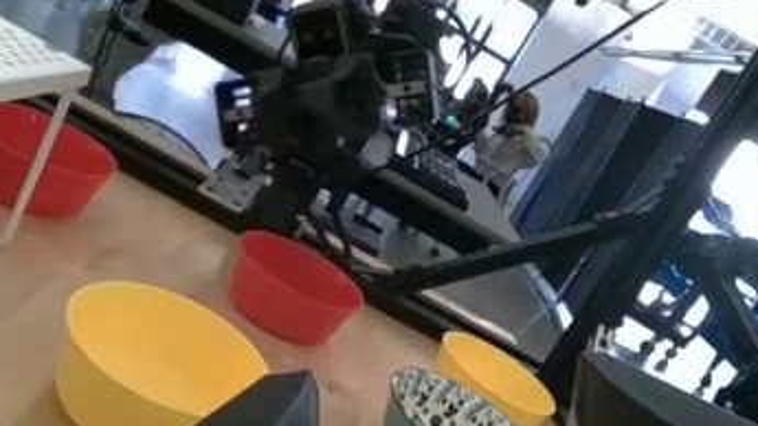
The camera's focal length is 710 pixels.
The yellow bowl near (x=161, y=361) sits 34 centimeters from the gripper's fingertips.
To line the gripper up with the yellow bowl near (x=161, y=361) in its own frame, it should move 14 centimeters to the left and 15 centimeters down.
